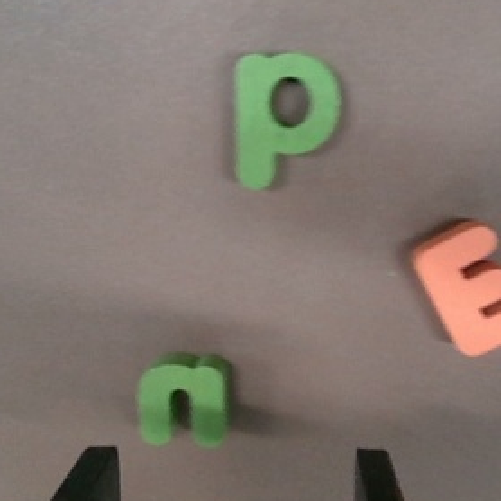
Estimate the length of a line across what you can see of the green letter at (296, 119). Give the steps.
Physical span ≈ 2.4 cm
Edges: (237, 121), (338, 119)
Apparent span = √((338 − 237)² + (121 − 119)²) = 101 px
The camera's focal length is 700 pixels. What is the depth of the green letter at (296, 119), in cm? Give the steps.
Distance from the camera = focal length × physical span ÷ apparent span = 700 × 2.4 ÷ 101 = 16.6 cm
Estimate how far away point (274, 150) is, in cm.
16.9
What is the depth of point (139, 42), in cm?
17.2
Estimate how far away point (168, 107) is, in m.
0.18
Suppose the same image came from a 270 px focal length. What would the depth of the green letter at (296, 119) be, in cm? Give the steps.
Distance from the camera = focal length × physical span ÷ apparent span = 270 × 2.4 ÷ 101 = 6.4 cm
